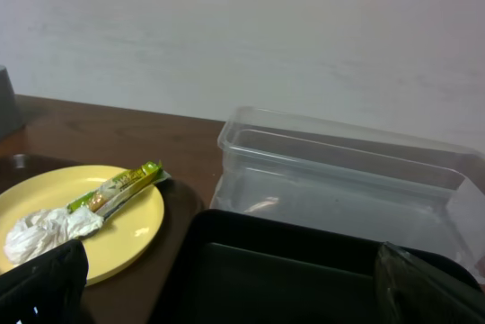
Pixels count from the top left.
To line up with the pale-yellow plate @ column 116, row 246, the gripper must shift left.
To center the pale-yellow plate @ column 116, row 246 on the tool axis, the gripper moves 115 millimeters to the left and 133 millimeters down.
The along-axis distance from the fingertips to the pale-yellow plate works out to 164 millimeters.
